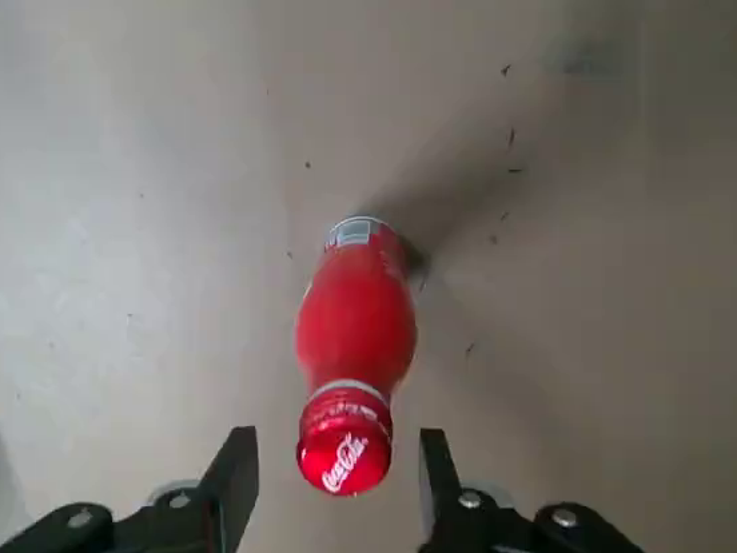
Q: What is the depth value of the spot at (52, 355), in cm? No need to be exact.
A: 35 cm
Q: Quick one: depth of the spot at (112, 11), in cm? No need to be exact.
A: 27 cm
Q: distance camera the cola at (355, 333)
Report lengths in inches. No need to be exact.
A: 7 in
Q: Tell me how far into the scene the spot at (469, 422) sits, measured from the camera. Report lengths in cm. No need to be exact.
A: 36 cm
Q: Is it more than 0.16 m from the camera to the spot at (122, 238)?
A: yes
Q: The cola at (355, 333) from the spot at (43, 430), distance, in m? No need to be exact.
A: 0.31 m
